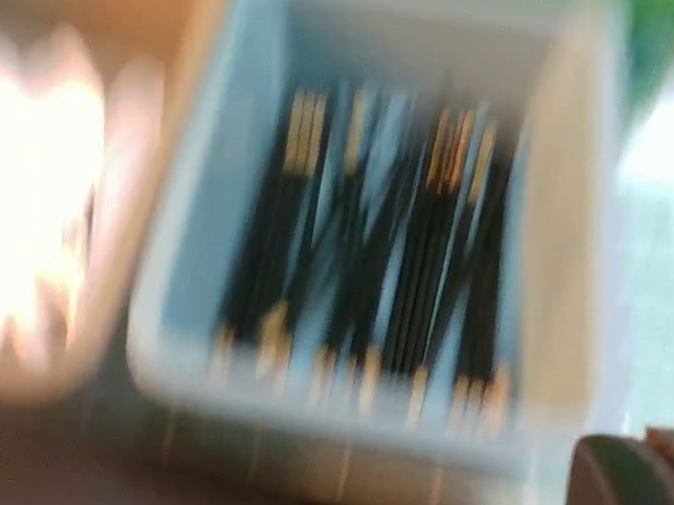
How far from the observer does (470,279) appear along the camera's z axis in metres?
0.596

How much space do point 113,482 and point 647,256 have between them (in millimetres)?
338

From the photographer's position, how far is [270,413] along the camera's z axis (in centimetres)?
46.7

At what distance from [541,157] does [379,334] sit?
0.518 ft

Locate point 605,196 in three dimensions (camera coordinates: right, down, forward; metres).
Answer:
(0.135, -0.029, 0.534)

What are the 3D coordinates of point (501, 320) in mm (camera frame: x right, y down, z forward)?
(91, 38, 585)

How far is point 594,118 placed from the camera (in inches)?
22.32

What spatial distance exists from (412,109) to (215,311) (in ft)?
0.669

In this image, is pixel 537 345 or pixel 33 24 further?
pixel 33 24

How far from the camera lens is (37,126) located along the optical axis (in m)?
0.571

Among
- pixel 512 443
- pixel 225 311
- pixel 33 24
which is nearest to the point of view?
pixel 512 443

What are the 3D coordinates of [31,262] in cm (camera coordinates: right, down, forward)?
(-16.0, 0.5, 53.2)

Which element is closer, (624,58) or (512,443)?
(512,443)

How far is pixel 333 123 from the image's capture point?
2.151ft

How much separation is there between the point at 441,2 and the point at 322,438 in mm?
269

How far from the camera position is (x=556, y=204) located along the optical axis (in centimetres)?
58.6

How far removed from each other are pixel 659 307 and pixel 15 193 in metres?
0.369

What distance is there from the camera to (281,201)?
2.012 feet

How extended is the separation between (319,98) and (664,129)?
0.227 m

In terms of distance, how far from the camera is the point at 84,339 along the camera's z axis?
45.8 centimetres

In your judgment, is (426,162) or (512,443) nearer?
(512,443)

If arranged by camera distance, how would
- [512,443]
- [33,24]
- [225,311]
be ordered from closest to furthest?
[512,443]
[225,311]
[33,24]

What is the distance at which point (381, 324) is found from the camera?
0.571m
